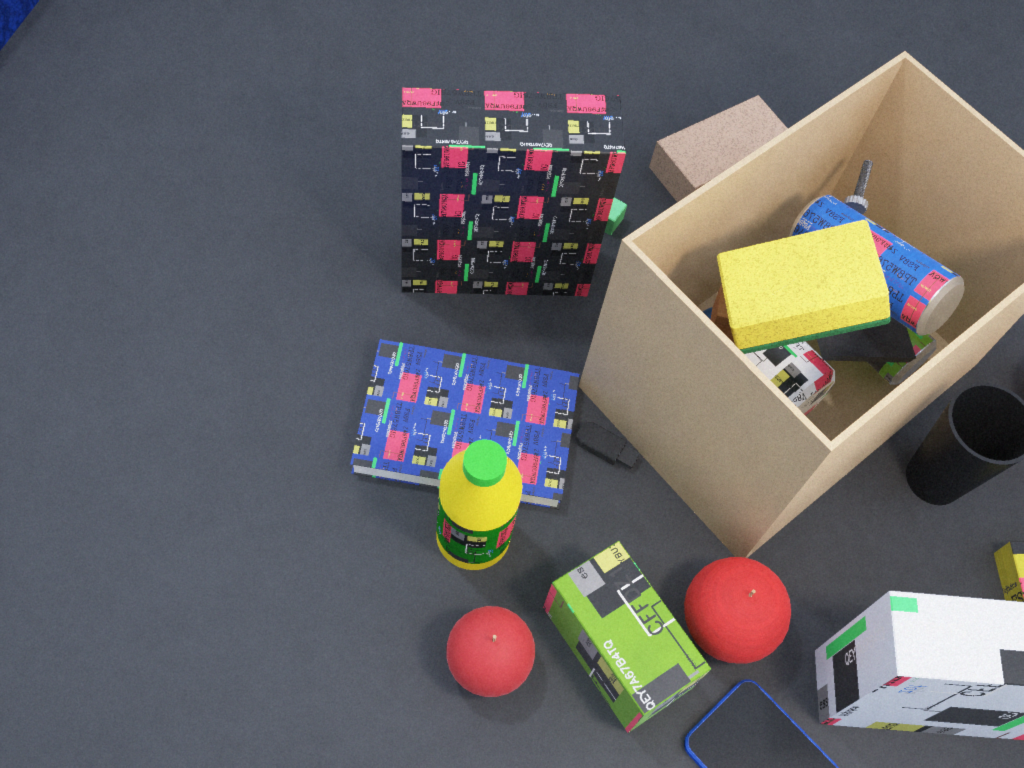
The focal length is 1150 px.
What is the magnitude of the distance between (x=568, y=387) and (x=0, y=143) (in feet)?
1.861

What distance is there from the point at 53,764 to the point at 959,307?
80.8 centimetres

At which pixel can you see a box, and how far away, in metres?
[713, 146], 1.070 metres

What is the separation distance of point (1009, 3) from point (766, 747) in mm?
863

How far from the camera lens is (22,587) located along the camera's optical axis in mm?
867

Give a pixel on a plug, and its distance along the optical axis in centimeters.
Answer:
(605, 445), 94.9 centimeters

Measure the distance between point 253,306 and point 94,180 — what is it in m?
0.199

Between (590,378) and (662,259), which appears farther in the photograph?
(590,378)

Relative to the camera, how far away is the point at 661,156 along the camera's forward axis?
107.2cm

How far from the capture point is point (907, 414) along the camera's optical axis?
92.7cm

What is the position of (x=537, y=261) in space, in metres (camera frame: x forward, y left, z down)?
(0.976, -0.022, -0.104)

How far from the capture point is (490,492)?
2.617 ft

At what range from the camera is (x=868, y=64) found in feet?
3.899

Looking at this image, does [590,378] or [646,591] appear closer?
[646,591]

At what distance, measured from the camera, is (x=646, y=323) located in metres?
0.830

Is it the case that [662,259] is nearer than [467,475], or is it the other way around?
[467,475]

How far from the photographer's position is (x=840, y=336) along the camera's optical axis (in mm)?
932

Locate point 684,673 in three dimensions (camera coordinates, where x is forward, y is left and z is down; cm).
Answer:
(81.3, -12.2, 20.4)

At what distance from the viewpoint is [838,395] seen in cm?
100.0
